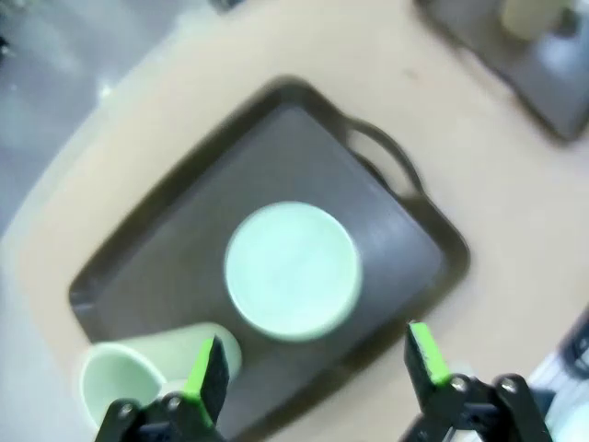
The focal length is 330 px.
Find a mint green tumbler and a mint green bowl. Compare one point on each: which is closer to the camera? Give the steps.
Mint green tumbler: pixel (130, 368), depth ~ 23.7 cm
Mint green bowl: pixel (293, 264), depth ~ 28.6 cm
Comparison: 23.7 < 28.6
Closer to the camera: mint green tumbler
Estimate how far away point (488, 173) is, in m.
0.316
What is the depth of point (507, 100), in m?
0.320
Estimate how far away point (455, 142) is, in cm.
32.6
